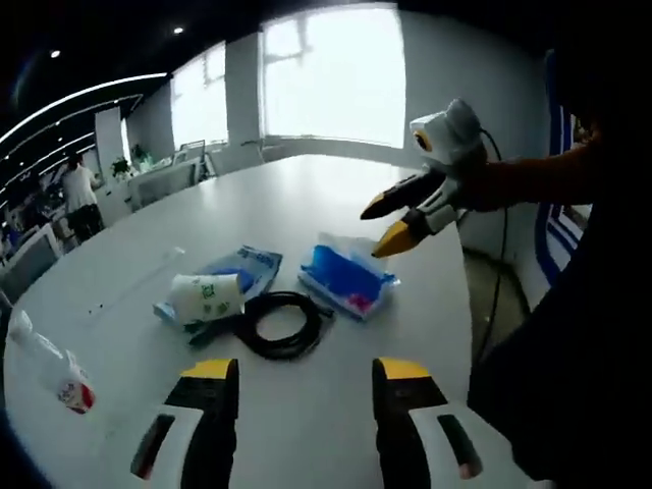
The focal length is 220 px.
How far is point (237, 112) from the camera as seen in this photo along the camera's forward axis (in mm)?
2398

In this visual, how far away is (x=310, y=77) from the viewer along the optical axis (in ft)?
5.876

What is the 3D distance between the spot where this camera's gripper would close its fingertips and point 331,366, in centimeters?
13.1

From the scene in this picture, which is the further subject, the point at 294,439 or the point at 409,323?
the point at 409,323

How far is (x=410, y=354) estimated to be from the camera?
234mm

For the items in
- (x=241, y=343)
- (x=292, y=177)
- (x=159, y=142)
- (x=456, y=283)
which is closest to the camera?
(x=241, y=343)

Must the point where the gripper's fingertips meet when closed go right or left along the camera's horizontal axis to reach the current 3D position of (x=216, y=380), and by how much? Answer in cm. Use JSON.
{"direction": "left", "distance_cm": 4.2}

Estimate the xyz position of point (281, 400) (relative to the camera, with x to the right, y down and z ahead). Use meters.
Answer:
(-0.038, 0.154, 0.195)

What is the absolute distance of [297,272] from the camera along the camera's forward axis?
0.365m

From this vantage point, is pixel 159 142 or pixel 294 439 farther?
pixel 159 142

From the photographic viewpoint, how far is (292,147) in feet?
7.705

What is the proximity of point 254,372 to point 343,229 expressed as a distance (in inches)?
13.89

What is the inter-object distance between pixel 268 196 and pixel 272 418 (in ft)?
2.109

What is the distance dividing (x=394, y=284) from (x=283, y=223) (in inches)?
11.84

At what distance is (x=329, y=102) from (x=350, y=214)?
6.718 feet

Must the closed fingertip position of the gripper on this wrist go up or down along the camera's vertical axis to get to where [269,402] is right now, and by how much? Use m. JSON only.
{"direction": "down", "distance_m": 0.106}

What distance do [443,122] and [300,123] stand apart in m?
2.518

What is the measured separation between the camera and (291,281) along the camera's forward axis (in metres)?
0.348

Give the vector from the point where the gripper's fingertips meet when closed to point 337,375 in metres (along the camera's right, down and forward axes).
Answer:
(0.026, 0.083, 0.095)

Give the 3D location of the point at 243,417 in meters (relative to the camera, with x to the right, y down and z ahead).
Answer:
(-0.077, 0.170, 0.175)

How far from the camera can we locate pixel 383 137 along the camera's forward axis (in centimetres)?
183.3

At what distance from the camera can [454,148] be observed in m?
0.166

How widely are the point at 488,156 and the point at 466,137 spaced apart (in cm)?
4.7

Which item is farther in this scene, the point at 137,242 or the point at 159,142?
the point at 159,142

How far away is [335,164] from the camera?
3.471ft

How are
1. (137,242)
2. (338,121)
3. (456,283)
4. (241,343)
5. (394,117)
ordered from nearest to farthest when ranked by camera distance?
(241,343), (456,283), (137,242), (394,117), (338,121)

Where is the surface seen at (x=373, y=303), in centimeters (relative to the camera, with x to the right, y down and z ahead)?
(8.3, 6.7, 30.7)
